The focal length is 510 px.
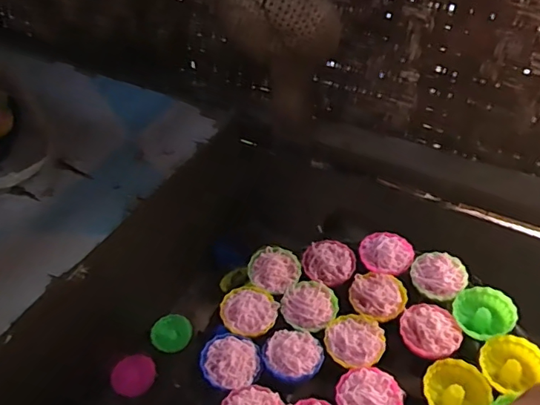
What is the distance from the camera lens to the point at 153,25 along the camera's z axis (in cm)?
106.4

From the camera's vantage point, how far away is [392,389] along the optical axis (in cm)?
49.2

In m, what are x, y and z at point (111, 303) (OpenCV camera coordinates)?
(-0.211, 0.135, 0.681)

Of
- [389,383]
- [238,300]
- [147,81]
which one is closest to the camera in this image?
[389,383]

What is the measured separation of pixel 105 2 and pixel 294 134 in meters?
0.505

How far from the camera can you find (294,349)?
20.37 inches

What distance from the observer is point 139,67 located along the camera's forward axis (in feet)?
3.591

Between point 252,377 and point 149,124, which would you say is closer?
point 252,377

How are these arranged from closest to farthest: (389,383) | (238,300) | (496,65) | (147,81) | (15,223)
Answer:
(389,383), (238,300), (15,223), (496,65), (147,81)

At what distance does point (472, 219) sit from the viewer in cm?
95.4

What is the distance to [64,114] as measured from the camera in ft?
2.601

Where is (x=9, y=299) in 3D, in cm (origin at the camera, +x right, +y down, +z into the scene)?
(-28.4, 10.5, 55.8)

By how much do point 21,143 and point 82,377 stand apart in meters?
0.344

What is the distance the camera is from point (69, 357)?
0.644 meters

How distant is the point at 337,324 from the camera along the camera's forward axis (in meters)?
0.546

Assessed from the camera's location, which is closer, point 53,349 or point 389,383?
point 389,383

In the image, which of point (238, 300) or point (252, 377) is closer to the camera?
point (252, 377)

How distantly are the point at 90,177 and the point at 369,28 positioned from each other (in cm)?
50.2

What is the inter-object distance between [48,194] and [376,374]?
491 mm

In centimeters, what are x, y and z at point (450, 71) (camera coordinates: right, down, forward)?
(28.8, -20.9, 81.7)

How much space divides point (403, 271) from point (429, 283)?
0.113ft

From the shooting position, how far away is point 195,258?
32.98 inches

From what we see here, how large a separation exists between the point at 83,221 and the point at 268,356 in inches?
11.94
